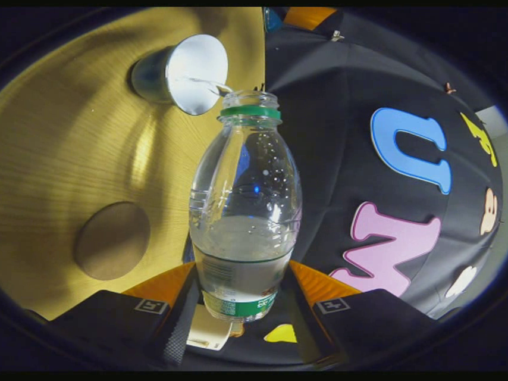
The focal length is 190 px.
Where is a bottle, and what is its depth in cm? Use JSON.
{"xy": [246, 184], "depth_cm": 9.1}
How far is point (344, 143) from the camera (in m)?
0.482
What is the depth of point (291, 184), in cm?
9.7
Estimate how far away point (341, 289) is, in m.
0.088
